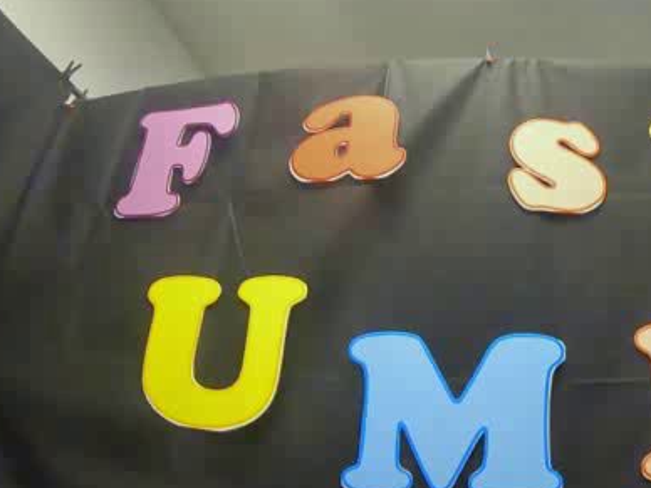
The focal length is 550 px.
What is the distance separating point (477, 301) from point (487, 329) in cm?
6.0

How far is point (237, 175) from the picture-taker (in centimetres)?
116.4

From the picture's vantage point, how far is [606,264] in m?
0.819

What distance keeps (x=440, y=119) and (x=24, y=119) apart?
1.222 metres

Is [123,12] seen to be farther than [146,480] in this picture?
Yes

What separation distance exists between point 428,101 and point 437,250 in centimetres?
43.7

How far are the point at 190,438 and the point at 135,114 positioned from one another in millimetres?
990

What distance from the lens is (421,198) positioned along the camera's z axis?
0.995 meters

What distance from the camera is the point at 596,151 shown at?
37.37 inches

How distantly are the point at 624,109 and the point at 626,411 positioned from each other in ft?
2.392

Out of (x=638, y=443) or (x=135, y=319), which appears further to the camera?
(x=135, y=319)

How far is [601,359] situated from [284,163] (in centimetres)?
77.1

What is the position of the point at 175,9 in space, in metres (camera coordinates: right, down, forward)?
(-0.847, -1.445, 2.561)

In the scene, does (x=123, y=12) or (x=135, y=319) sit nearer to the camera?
(x=135, y=319)

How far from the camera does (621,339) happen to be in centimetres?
74.5

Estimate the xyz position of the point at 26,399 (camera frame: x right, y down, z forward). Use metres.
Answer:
(-0.677, 0.356, 1.002)

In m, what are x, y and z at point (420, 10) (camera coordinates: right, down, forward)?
(0.415, -1.322, 2.390)

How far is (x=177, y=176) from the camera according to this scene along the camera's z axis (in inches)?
47.92

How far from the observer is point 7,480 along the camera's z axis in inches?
35.97

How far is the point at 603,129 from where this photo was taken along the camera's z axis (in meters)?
0.978

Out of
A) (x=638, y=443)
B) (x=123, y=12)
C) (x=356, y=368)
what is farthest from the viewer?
(x=123, y=12)

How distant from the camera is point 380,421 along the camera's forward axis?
79.1 cm

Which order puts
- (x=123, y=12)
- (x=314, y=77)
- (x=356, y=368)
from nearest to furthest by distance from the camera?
(x=356, y=368), (x=314, y=77), (x=123, y=12)
